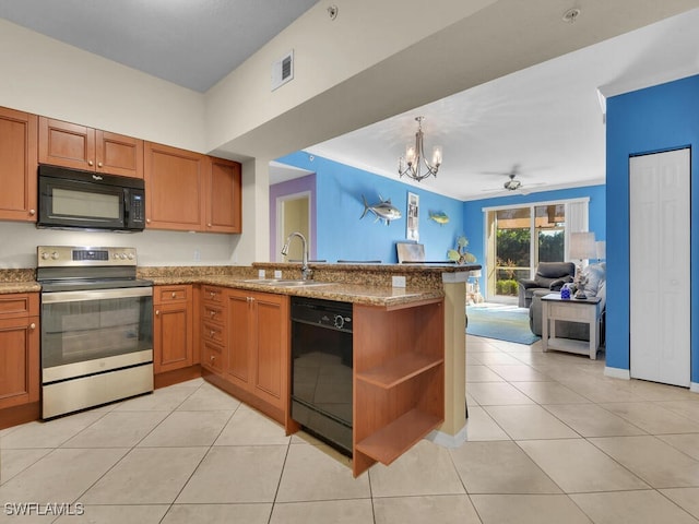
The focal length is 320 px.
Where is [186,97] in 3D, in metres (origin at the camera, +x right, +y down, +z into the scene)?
(-1.62, -1.63, 3.22)

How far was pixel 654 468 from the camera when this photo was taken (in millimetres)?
1685

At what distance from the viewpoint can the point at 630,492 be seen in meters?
1.51

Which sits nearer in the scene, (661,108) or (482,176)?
(661,108)

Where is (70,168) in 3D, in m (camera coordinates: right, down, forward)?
(-2.18, -0.73, 2.53)

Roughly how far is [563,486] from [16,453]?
9.61 feet

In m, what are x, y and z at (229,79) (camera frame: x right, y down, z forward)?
(-1.10, -1.68, 2.98)

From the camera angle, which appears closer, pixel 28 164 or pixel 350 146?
pixel 28 164

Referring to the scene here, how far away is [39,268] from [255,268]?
166cm

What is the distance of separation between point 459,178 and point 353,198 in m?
2.62

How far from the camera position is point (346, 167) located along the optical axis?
17.8 ft

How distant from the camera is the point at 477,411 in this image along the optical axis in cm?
237

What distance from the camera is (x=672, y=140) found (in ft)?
9.06

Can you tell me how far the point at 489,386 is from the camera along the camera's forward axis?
280cm

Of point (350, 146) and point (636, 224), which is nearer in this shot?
point (636, 224)

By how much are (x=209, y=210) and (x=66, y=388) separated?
6.04 ft

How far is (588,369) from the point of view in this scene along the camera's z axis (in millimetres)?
3234

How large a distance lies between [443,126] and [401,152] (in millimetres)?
1031

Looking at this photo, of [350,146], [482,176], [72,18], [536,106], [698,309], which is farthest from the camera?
[482,176]

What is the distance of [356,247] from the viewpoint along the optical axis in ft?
18.2

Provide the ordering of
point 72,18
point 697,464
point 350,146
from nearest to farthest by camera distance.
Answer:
point 697,464 < point 72,18 < point 350,146

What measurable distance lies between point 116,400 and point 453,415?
8.13 feet

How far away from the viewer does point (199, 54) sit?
8.75ft
